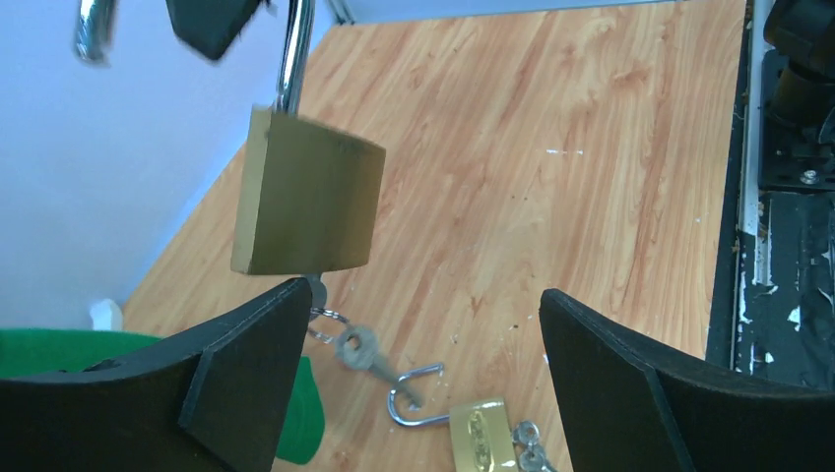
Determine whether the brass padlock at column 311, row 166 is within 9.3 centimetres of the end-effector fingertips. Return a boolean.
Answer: true
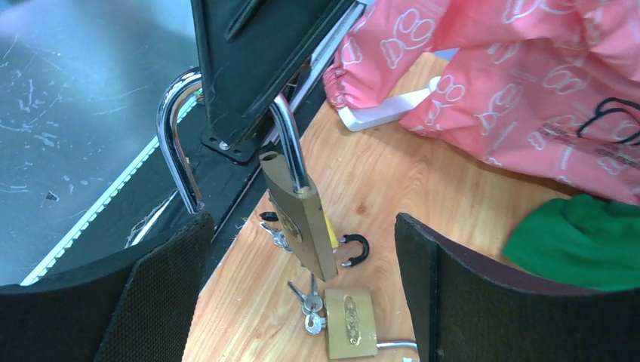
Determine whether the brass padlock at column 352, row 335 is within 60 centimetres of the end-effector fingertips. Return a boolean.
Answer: true
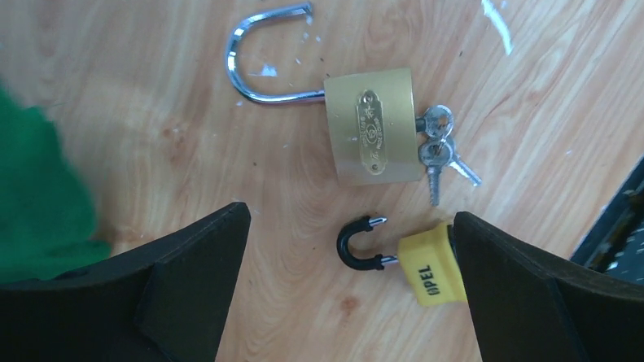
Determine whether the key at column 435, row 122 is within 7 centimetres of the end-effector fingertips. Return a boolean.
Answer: false
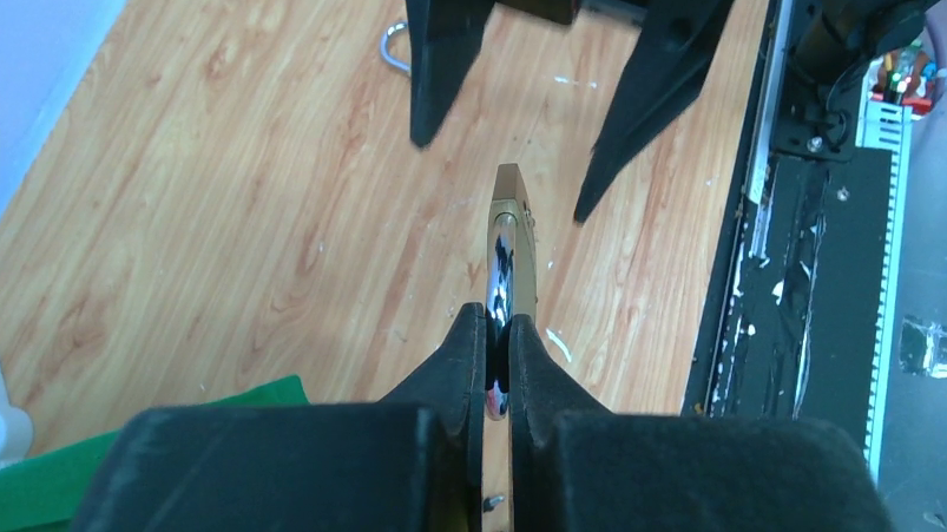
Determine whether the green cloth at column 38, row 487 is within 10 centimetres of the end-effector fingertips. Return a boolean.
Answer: false
